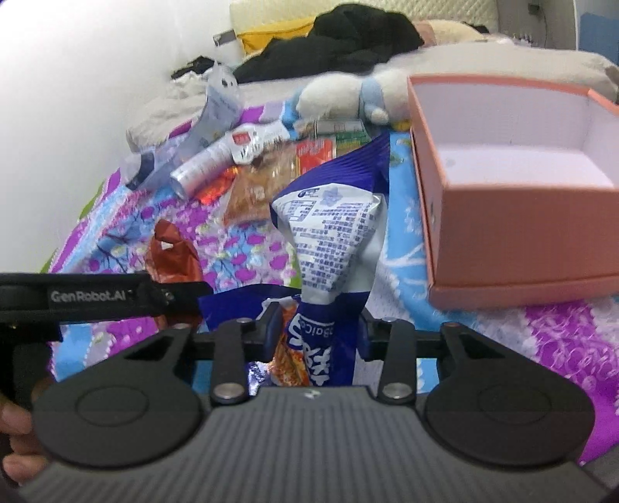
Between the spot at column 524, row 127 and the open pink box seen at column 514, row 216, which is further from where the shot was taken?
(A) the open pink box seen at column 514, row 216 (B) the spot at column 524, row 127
(B) the spot at column 524, row 127
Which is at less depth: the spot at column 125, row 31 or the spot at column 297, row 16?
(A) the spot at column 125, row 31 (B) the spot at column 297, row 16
(A) the spot at column 125, row 31
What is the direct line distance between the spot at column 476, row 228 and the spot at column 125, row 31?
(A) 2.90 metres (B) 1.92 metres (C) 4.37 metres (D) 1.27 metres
(B) 1.92 metres
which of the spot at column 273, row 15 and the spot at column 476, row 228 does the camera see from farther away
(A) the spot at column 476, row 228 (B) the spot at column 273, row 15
(B) the spot at column 273, row 15
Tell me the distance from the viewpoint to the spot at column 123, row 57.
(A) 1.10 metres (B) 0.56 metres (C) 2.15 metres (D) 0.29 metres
(A) 1.10 metres
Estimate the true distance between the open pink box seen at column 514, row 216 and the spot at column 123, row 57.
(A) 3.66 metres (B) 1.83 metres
(B) 1.83 metres
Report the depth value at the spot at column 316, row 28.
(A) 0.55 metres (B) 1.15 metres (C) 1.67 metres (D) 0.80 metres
(D) 0.80 metres
